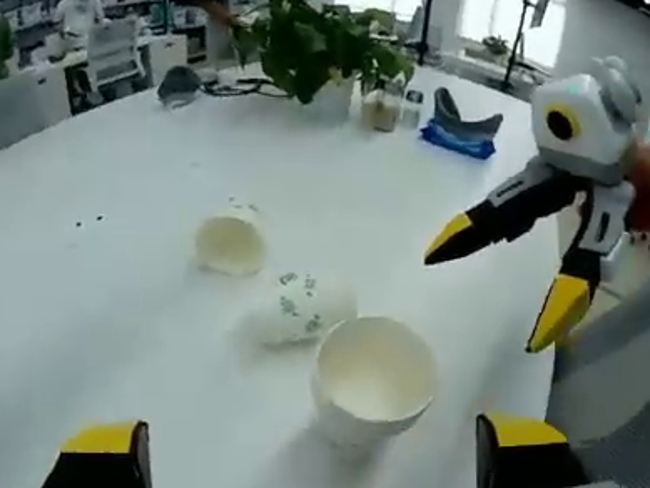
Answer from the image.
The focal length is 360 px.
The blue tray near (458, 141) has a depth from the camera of 0.7m.
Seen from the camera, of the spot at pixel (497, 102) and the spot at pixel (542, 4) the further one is the spot at pixel (542, 4).
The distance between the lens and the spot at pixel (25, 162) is 0.6m.
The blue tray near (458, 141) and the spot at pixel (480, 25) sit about 5.3m from each other.
